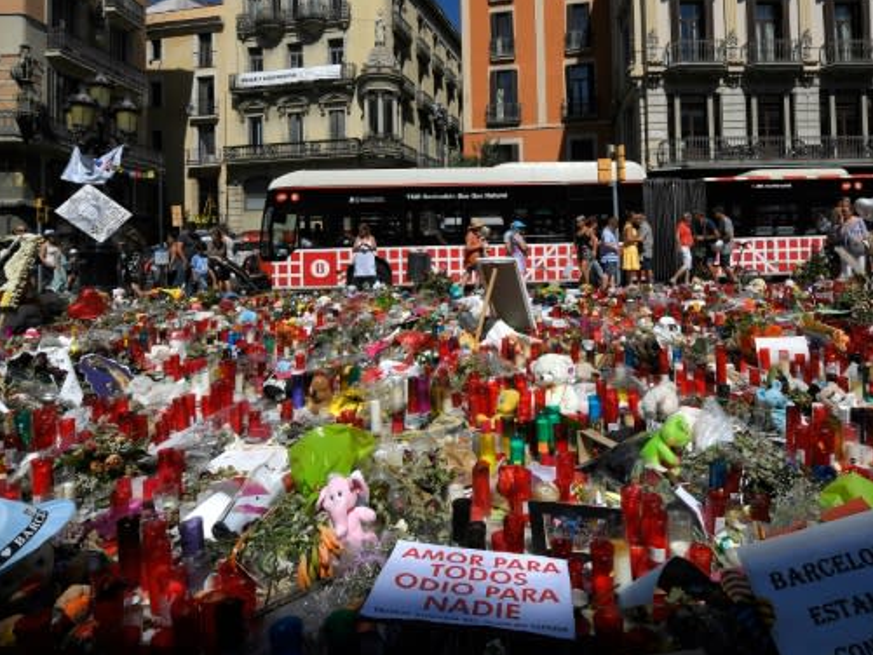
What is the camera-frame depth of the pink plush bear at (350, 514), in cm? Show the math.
Edge pixels: (336, 474), (358, 549)
Actual size parallel to the image plane ~ 34.0 cm
Apparent size = sqrt((358 - 336)**2 + (549 - 474)**2) = 78 px
Focal length ~ 650 px
Depth = focal length * actual size / apparent size = 650 * 34.0 / 78 = 283.3 cm
